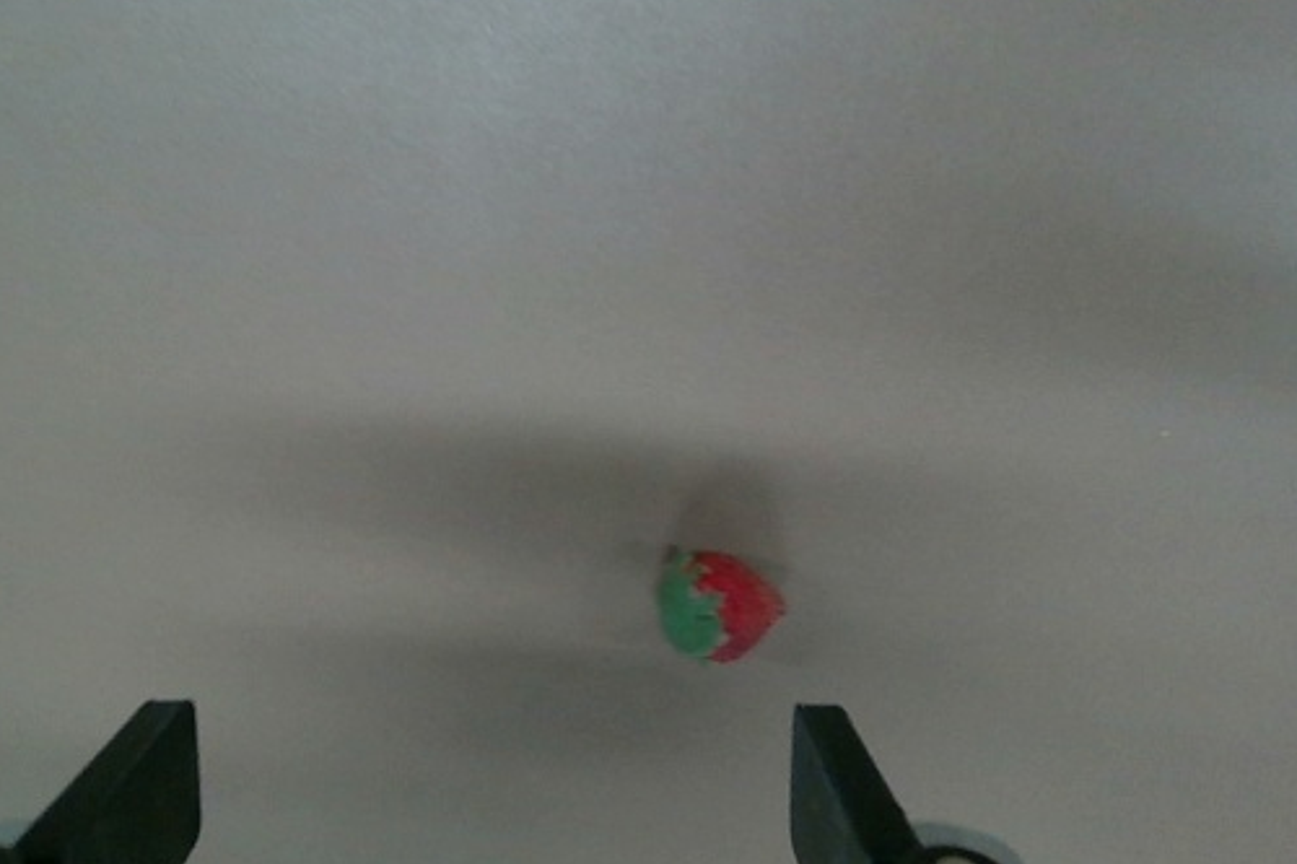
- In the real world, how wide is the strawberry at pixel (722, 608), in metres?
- Something like 0.035 m.
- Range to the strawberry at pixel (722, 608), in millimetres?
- Maybe 267 mm.
